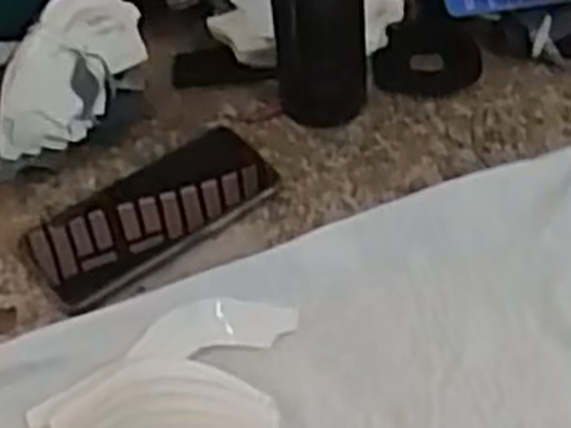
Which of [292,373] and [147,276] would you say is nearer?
[292,373]

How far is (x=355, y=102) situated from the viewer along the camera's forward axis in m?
0.715

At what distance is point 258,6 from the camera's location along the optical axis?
755 mm

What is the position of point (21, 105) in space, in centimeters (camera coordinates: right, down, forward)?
(-16.8, -7.0, 65.2)

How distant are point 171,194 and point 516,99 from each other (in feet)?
0.855

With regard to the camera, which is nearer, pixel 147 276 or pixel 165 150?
pixel 147 276

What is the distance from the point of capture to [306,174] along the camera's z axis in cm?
69.6

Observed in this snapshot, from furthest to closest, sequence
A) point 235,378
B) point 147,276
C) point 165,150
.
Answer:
point 165,150, point 147,276, point 235,378

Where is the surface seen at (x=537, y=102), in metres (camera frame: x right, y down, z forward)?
(0.187, -0.082, 0.717)

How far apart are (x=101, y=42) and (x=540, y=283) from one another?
335 millimetres

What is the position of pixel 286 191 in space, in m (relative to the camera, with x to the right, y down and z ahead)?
(0.001, -0.015, 0.683)

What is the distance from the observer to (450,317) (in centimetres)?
59.5

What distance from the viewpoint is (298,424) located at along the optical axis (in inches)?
22.22

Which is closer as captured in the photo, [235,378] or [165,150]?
[235,378]

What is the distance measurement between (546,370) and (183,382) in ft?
0.682

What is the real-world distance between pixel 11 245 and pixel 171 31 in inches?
8.39

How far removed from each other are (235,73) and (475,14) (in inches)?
7.43

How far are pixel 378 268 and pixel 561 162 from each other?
0.153 meters

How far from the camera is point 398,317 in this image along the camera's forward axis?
0.600 meters

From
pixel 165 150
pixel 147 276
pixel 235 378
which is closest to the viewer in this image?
pixel 235 378

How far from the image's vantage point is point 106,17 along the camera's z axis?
69.7 centimetres

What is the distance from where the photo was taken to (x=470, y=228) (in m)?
0.623

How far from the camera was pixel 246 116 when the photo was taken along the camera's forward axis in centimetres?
73.3
